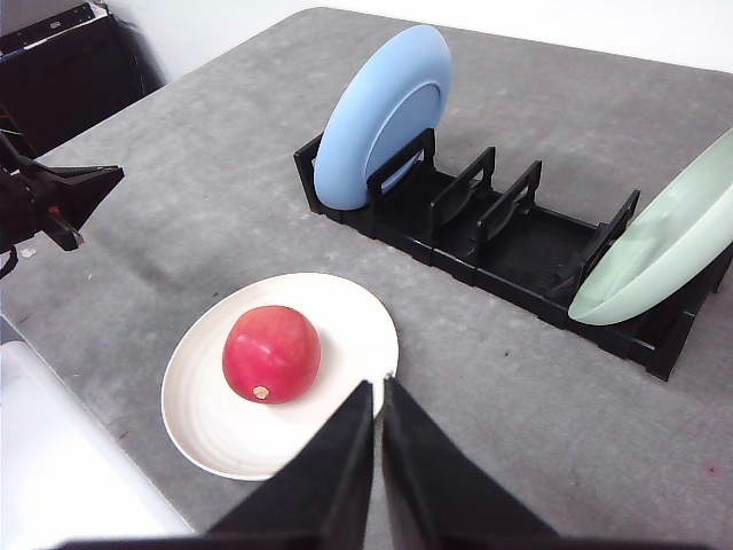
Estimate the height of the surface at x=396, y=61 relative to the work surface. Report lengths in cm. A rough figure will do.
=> 18 cm
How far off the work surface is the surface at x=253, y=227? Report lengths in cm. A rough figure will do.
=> 0 cm
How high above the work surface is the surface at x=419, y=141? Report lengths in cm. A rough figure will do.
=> 7 cm
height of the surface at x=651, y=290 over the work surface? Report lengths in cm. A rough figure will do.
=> 11 cm
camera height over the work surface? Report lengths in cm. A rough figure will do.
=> 38 cm
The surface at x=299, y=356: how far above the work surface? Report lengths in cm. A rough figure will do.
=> 6 cm
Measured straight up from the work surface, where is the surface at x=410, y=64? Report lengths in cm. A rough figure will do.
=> 17 cm
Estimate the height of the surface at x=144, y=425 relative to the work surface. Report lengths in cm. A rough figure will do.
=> 0 cm
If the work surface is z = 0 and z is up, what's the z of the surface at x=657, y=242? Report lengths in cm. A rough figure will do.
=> 3 cm
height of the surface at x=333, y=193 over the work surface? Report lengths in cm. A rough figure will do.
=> 7 cm
